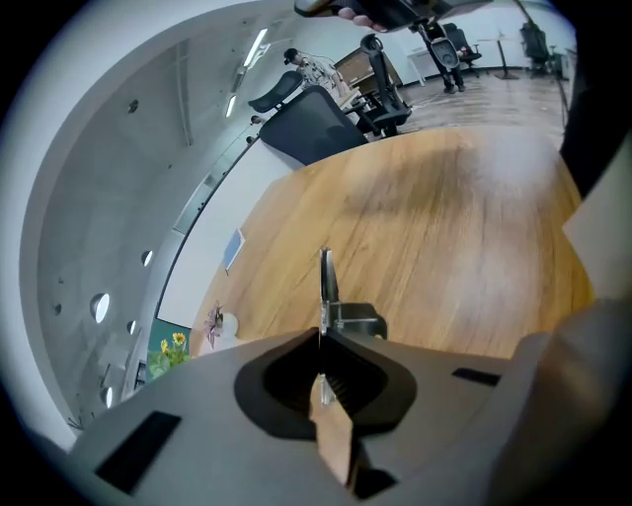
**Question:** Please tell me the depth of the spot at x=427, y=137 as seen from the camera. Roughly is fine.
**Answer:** Approximately 0.20 m

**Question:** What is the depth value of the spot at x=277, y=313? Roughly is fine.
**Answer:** Approximately 0.25 m

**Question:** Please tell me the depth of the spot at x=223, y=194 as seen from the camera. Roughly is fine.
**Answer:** Approximately 0.64 m

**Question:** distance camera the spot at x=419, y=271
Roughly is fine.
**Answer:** Approximately 0.14 m

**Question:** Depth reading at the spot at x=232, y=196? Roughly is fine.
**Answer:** Approximately 0.67 m

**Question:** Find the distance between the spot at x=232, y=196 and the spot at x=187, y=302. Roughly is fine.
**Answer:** Approximately 0.61 m

